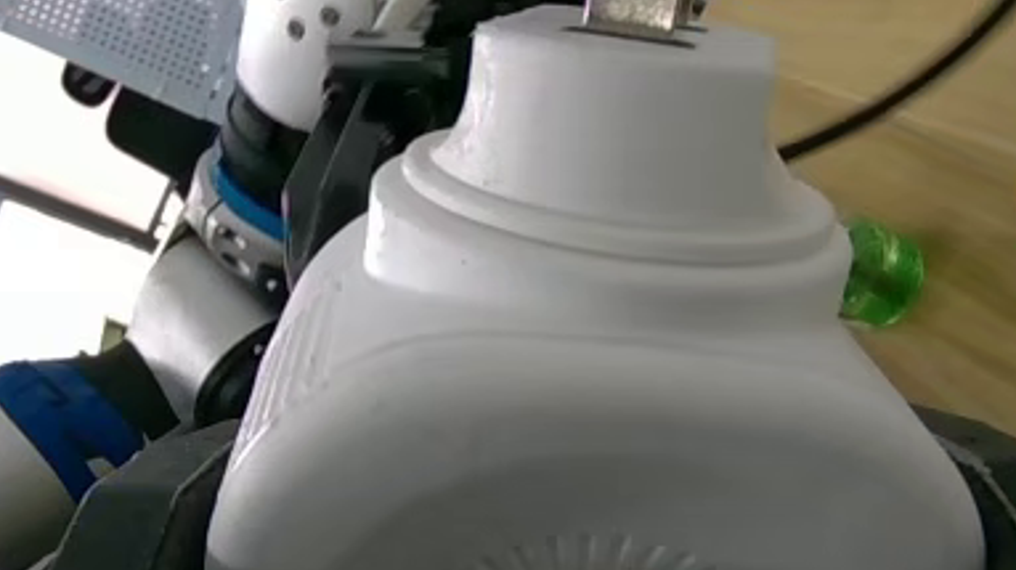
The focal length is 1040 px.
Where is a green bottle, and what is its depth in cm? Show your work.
Pixel: (889, 269)
Edge pixels: (880, 327), (887, 229)
Size in pixels = √((887 − 880)² + (327 − 229)²) = 98 px
Physical size ≈ 4.3 cm
Distance from the camera = focal length × physical size / size in pixels = 1040 × 4.3 / 98 = 45.6 cm
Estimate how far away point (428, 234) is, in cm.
7.4
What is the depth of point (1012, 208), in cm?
41.5
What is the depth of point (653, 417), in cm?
6.6
